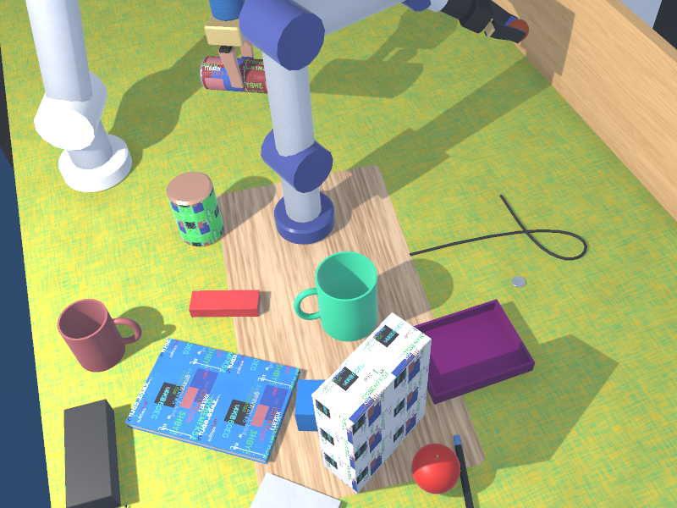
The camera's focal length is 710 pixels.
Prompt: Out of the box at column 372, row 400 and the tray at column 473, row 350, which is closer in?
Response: the box

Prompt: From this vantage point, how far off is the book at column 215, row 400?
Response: 39.3 in

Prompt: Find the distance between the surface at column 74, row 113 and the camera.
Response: 45.4 in

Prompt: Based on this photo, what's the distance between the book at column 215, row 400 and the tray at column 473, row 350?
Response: 14.8 in

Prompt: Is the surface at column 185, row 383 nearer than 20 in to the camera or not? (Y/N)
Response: N

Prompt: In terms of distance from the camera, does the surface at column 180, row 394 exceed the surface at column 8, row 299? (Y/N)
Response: N

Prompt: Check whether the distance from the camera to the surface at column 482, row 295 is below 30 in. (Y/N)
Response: N

